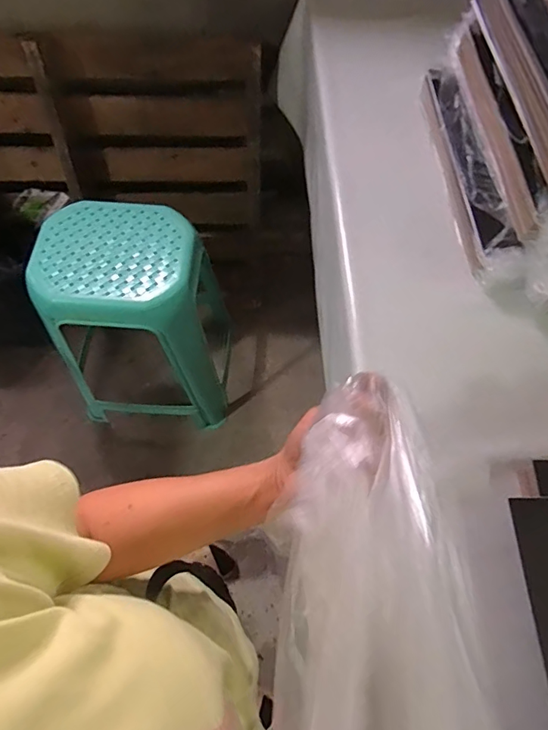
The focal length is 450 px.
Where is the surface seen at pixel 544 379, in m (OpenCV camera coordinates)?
(0.345, 0.019, 0.580)

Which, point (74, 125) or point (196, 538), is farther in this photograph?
point (74, 125)

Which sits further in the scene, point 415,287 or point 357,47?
point 357,47

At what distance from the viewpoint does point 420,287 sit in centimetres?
64.2

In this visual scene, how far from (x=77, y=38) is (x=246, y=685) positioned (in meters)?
1.262

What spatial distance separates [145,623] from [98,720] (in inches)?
2.33

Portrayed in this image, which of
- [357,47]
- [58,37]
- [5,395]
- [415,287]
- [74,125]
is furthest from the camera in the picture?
[5,395]

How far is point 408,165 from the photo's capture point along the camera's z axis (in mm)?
735

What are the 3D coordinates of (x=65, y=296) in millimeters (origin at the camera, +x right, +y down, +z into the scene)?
(-396, -130, 864)

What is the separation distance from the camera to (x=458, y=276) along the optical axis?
0.642m

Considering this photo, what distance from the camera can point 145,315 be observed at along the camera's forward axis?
2.898 ft

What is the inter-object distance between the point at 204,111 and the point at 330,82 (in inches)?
17.20

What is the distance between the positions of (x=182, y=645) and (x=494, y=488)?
0.398 metres

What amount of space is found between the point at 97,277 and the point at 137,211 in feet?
0.575

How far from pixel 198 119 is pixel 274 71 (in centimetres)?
21.8

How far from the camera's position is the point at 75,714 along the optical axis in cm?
18.6

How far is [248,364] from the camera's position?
4.615 feet

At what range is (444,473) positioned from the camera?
0.521 m

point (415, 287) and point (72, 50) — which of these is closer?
point (415, 287)

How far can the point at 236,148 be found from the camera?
117.3cm

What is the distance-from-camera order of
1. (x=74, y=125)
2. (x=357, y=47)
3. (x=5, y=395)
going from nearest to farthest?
(x=357, y=47) < (x=74, y=125) < (x=5, y=395)

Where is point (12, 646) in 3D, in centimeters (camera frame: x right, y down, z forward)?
(-10.6, 11.4, 18.4)

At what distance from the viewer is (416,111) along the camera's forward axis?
0.761 m
